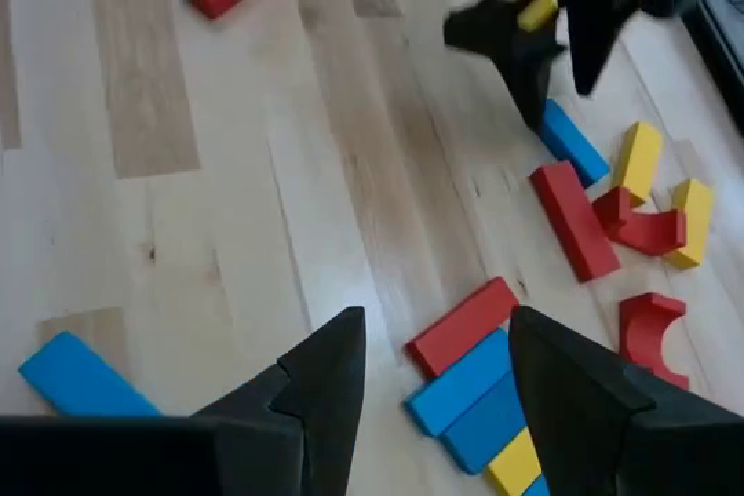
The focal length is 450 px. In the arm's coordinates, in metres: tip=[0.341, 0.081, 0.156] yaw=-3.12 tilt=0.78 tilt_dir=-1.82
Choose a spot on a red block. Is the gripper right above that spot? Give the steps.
Red block: pixel (456, 332)
Where the gripper would land: (341, 385)
Gap right in the image ≈ 0.066 m
Gap up in the image ≈ 0.031 m
Image right, in the arm's axes = (cos(yaw), sin(yaw)) = (cos(-3.12), sin(-3.12)) = (-1.000, -0.022)
Image up, in the arm's axes = (-sin(yaw), cos(yaw)) = (0.022, -1.000)
Move = gap right × image right + gap up × image up = 0.066 × (-1.000, -0.022) + 0.031 × (0.022, -1.000) = (-0.065, -0.032) m
Goal = tip + move = (0.341, 0.081) + (-0.065, -0.032) = (0.276, 0.049) m
Length of the move = √((-0.065)² + (-0.032)²) = 0.072 m
Lined up (within 0.02 m)? 0.072 ≥ 0.02, so no
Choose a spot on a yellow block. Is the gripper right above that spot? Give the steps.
Yellow block: pixel (692, 194)
Where the gripper would land: (341, 385)
Gap right in the image ≈ 0.280 m
Gap up in the image ≈ 0.154 m
Image right, in the arm's axes = (cos(yaw), sin(yaw)) = (cos(-3.12), sin(-3.12)) = (-1.000, -0.022)
Image up, in the arm's axes = (-sin(yaw), cos(yaw)) = (0.022, -1.000)
Move = gap right × image right + gap up × image up = 0.280 × (-1.000, -0.022) + 0.154 × (0.022, -1.000) = (-0.277, -0.160) m
Goal = tip + move = (0.341, 0.081) + (-0.277, -0.160) = (0.064, -0.079) m
Length of the move = √((-0.277)² + (-0.160)²) = 0.320 m
Lined up (within 0.02 m)? 0.320 ≥ 0.02, so no
